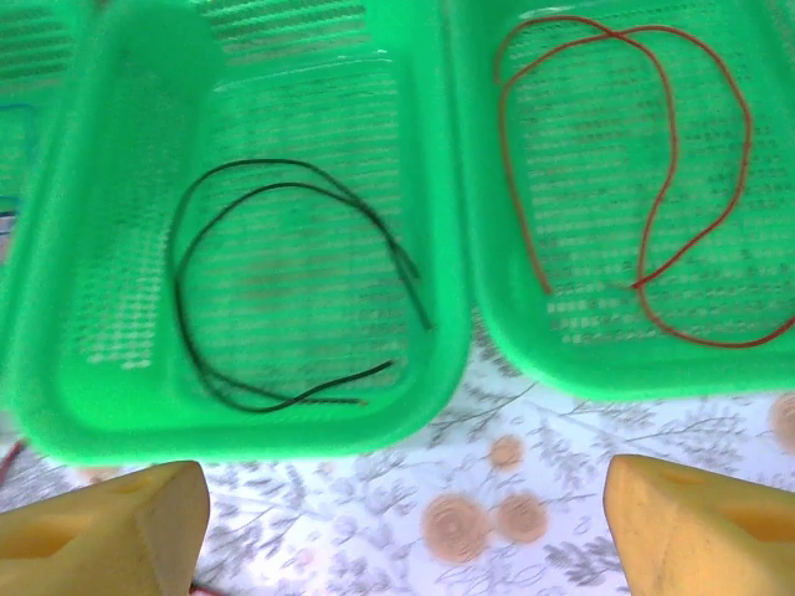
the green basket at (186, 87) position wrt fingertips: 0.186 m left, 0.060 m up, 0.392 m forward
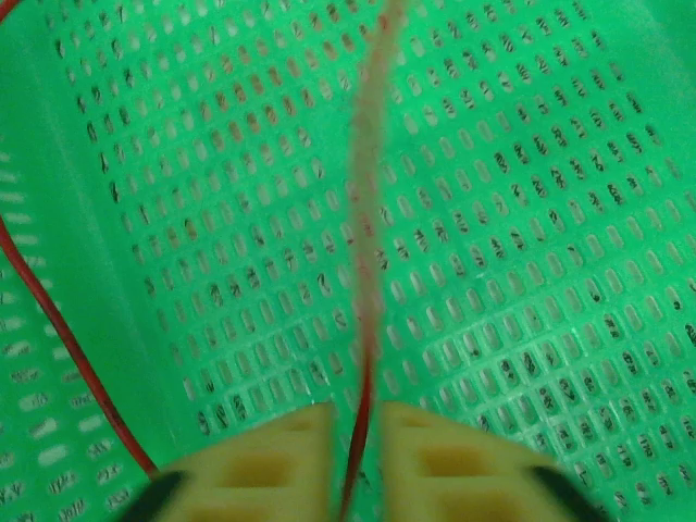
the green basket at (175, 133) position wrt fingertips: 0.059 m left, 0.051 m up, 0.077 m forward
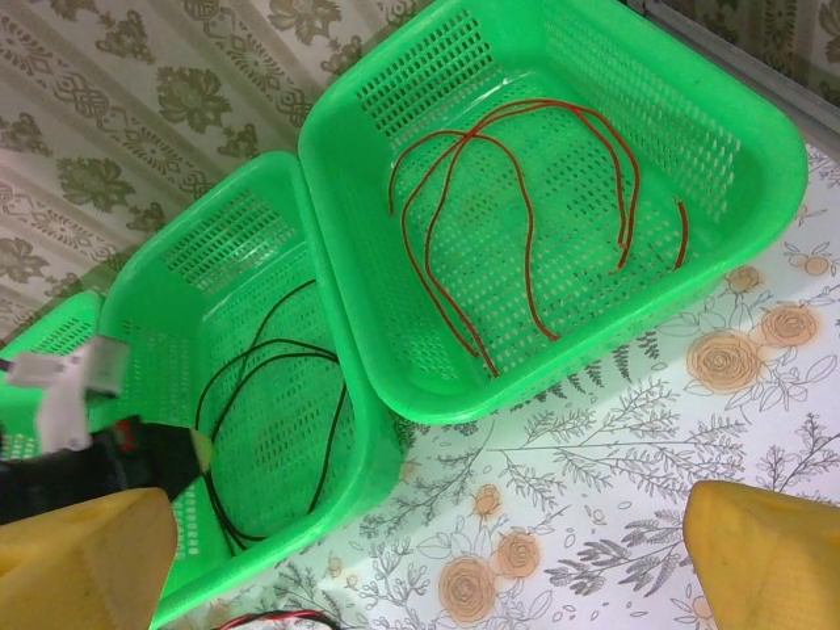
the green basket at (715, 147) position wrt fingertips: 0.175 m right, 0.034 m up, 0.245 m forward
